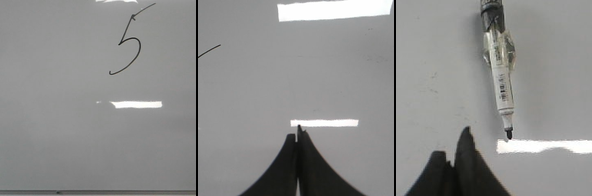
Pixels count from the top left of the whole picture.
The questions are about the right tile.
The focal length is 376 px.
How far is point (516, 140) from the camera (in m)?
0.34
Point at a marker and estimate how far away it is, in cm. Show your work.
Pixel: (499, 62)
Opposite edges: (487, 64), (513, 62)
Size in the image = sqrt((513 - 487)^2 + (64 - 62)^2) = 26 px
Physical size ≈ 2.4 cm
Distance from the camera = focal length * physical size / size in the image = 376 * 2.4 / 26 = 34.7 cm
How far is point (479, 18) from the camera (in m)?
0.36
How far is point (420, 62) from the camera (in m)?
0.36
